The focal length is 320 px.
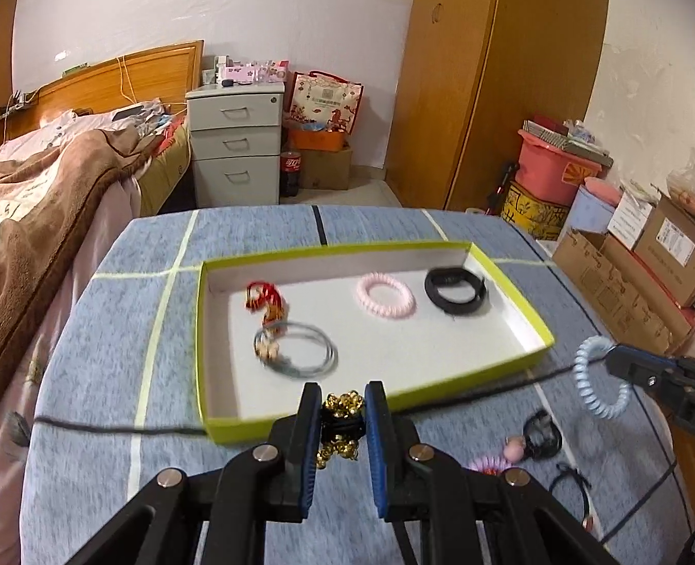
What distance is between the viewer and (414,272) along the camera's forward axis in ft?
1.070

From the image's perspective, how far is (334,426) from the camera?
0.368ft

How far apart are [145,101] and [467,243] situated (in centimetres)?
159.1

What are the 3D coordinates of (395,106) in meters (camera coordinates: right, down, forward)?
(0.270, -0.998, 1.575)

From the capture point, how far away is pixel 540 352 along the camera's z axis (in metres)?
0.225

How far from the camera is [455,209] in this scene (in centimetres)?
116.1

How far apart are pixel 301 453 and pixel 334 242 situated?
286 mm

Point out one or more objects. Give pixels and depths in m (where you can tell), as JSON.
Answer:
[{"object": "pink bead", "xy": [514, 449], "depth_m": 0.174}, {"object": "black band", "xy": [456, 290]}, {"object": "green tray", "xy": [521, 363], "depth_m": 0.222}, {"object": "red ornament", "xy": [264, 298], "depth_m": 0.256}, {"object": "grey hair tie", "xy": [300, 352]}, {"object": "bed", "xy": [12, 244]}]

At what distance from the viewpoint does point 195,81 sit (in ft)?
3.985

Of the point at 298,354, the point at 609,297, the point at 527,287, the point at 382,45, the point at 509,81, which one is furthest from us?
the point at 382,45

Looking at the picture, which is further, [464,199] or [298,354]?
[464,199]

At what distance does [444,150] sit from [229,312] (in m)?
1.104

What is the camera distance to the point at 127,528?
0.136ft

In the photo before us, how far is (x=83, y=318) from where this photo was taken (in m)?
0.214

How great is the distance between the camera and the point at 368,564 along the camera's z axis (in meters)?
0.121

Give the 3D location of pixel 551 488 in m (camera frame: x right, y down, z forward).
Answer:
(0.151, 0.145, 0.157)

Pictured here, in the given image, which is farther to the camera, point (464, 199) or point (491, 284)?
point (464, 199)

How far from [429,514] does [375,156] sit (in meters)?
1.928
